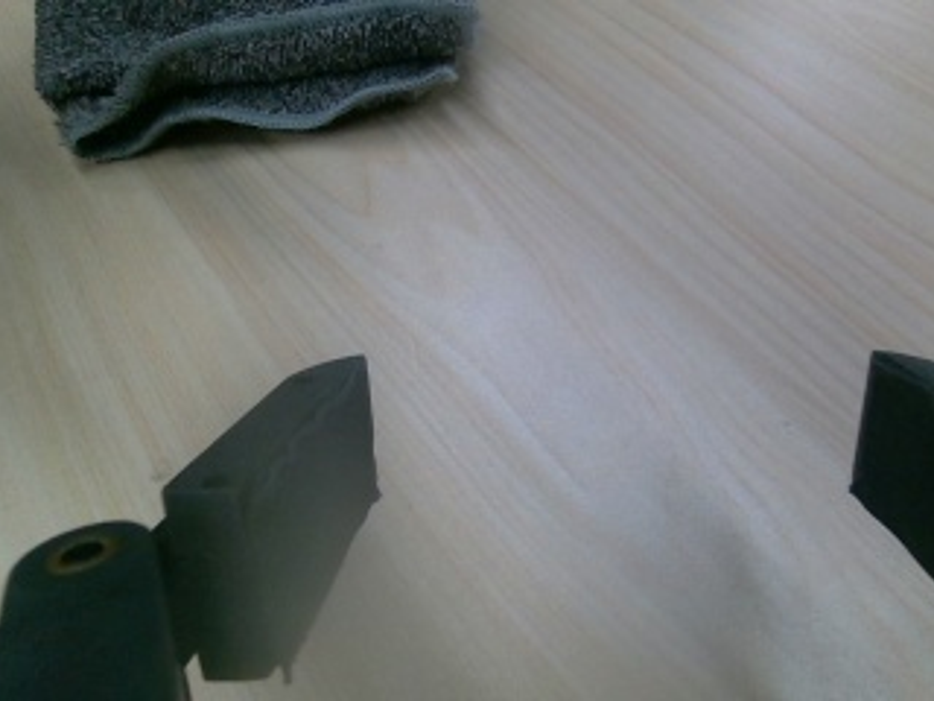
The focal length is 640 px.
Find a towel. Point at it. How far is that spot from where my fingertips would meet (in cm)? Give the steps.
Where the fingertips would meet: pixel (609, 398), depth ≈ 11.2 cm
Towel: pixel (232, 59), depth ≈ 20.5 cm
Forward = object depth − fingertip depth = 20.5 − 11.2 = 9.3 cm
Right of the fingertips ≈ -11.5 cm
Down from the fingertips ≈ -10.3 cm
Distance = √(forward² + right² + down²) = √(9.3² + (-11.5)² + (-10.3)²) = 18.0 cm
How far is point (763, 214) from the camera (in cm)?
19.1
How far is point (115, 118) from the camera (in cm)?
21.0
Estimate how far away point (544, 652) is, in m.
0.140
